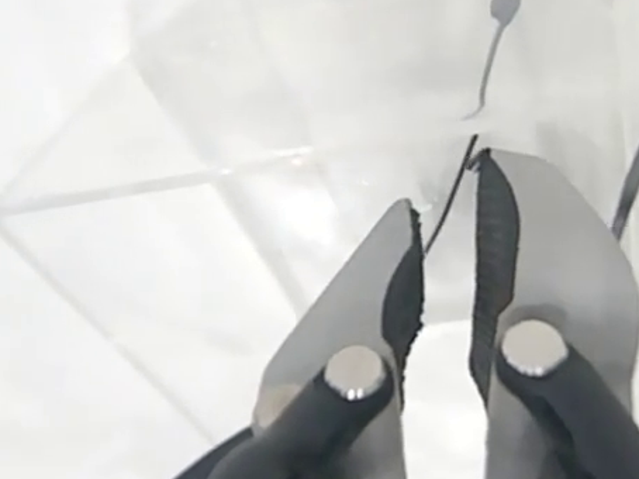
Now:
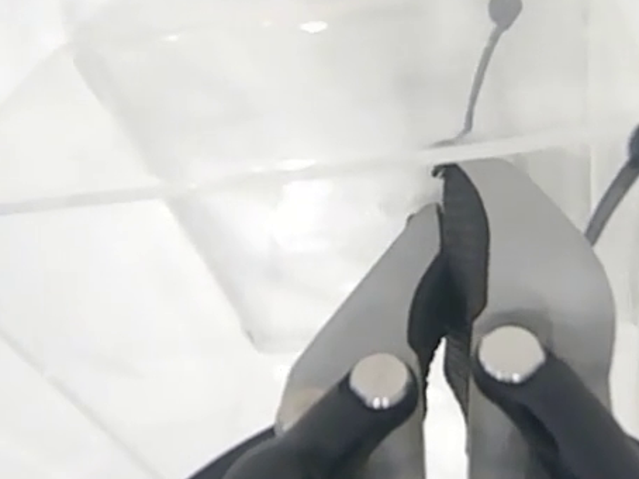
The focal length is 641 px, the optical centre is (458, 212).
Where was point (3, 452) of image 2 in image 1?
[60, 423]
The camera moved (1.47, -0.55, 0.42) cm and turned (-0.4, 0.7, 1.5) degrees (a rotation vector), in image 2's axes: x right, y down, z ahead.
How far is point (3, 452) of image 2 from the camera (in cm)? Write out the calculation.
Same point in image 1: (60, 423)
Lens distortion: too large to triangulate
Depth ≈ 20.1 cm
